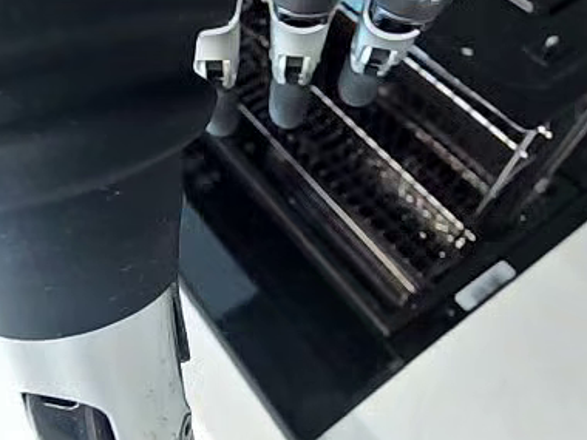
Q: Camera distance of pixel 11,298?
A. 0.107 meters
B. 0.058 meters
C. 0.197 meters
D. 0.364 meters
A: B
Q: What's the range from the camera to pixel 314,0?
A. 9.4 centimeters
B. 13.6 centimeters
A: B
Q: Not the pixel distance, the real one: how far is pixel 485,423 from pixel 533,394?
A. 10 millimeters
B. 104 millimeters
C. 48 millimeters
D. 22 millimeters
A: C
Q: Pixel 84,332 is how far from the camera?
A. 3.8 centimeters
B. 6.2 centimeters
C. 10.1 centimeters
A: B
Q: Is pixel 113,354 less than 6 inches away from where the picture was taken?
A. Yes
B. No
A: A
